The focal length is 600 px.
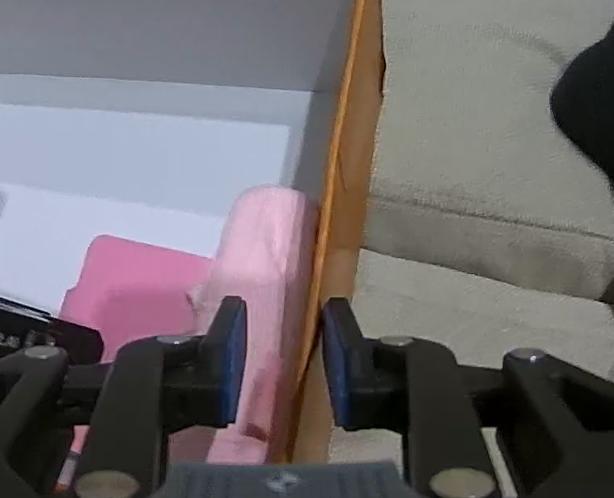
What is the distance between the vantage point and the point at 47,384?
0.081 metres

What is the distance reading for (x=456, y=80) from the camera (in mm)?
323

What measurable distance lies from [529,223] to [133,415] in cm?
26.2

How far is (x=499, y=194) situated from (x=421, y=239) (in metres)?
0.047

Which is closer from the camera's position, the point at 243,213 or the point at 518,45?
the point at 243,213

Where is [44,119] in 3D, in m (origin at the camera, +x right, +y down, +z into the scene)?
(-0.159, -0.075, 0.336)

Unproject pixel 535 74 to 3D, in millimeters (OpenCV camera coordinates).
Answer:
(133, -97, 321)

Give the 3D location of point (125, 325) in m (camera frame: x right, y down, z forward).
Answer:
(-0.073, 0.032, 0.237)

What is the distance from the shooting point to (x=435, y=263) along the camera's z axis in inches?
12.15

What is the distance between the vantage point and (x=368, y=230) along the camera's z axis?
311 mm

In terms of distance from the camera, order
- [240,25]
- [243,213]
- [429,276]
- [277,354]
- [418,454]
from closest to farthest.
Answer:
[418,454] → [277,354] → [243,213] → [240,25] → [429,276]

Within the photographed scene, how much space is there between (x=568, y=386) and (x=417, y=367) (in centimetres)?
2.3

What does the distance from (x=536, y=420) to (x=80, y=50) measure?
0.310 metres

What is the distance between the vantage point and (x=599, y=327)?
27.8 cm

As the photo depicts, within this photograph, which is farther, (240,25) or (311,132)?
(311,132)

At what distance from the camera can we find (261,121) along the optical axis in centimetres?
31.2

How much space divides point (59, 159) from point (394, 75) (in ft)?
0.646

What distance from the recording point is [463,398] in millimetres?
80

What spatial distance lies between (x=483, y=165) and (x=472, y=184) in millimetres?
13

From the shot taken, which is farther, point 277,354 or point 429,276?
point 429,276

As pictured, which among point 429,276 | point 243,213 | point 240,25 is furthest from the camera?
point 429,276

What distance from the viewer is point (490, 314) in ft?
0.941

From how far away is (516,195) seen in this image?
0.983 ft
